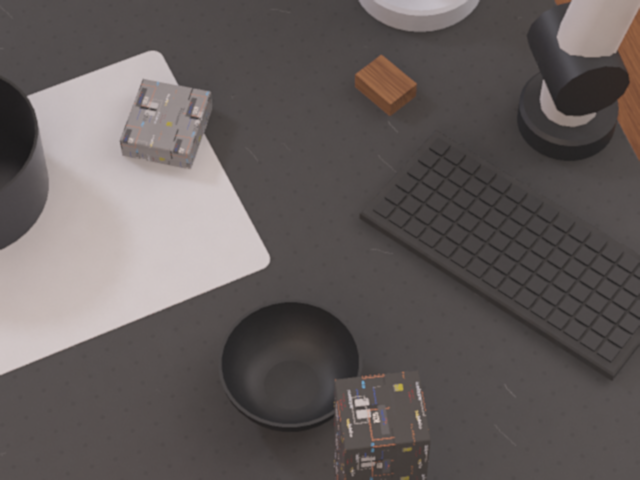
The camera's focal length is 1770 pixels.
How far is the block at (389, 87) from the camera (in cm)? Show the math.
Actual size ≈ 5.7 cm
Edge pixels: (365, 67), (406, 102)
Size in pixels = √((406 - 365)² + (102 - 67)²) = 54 px
Distance = focal length · actual size / size in pixels = 1770 · 5.7 / 54 = 186.8 cm
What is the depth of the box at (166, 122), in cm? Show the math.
Actual size ≈ 8.5 cm
Edge pixels: (158, 162), (174, 85)
Size in pixels = √((174 - 158)² + (162 - 85)²) = 79 px
Distance = focal length · actual size / size in pixels = 1770 · 8.5 / 79 = 190.4 cm
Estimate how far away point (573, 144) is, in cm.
179.2
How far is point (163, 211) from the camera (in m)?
1.789
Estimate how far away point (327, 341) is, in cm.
168.9
